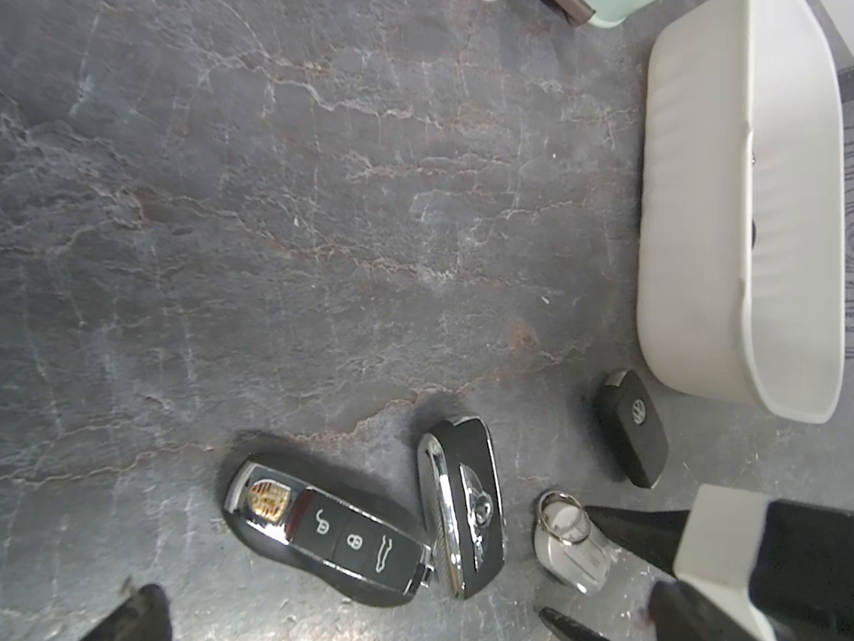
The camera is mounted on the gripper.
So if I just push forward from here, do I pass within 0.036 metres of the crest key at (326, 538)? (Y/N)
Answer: N
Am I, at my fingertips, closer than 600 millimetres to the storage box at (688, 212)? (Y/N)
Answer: Y
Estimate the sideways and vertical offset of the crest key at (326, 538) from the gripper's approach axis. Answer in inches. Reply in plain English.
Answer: The alignment correction needed for the crest key at (326, 538) in gripper coordinates is 1.0 inches to the left and 1.7 inches down.
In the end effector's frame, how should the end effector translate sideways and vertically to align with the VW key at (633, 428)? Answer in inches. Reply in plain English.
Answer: The alignment correction needed for the VW key at (633, 428) in gripper coordinates is 4.7 inches to the right and 3.3 inches down.
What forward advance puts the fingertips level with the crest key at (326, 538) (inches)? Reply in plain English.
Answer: The forward offset of the crest key at (326, 538) from the gripper's fingertips along the gripper's pointing direction is 2.0 inches.
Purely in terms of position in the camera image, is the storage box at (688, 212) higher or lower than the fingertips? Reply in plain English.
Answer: In the camera image, the storage box at (688, 212) appears higher than the fingertips.
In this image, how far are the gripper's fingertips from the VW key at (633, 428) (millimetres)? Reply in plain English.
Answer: From the fingertips, the distance to the VW key at (633, 428) comes to 213 millimetres.
